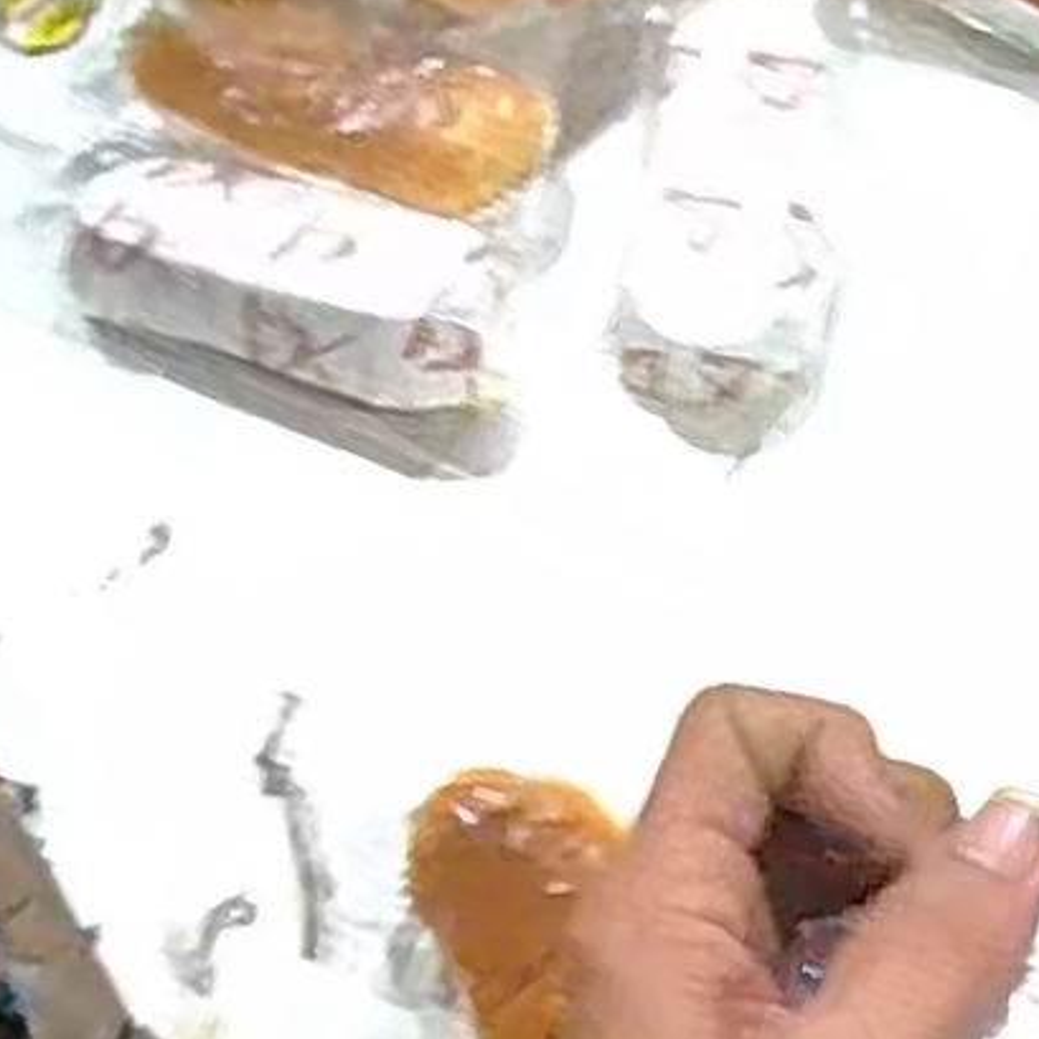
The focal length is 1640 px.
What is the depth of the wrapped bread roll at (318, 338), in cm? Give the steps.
Edges: (65, 246), (505, 372)
Physical size ≈ 14.5 cm
Apparent size = √((505 − 65)² + (372 − 246)²) = 458 px
Depth = focal length × physical size / apparent size = 1640 × 14.5 / 458 = 51.9 cm
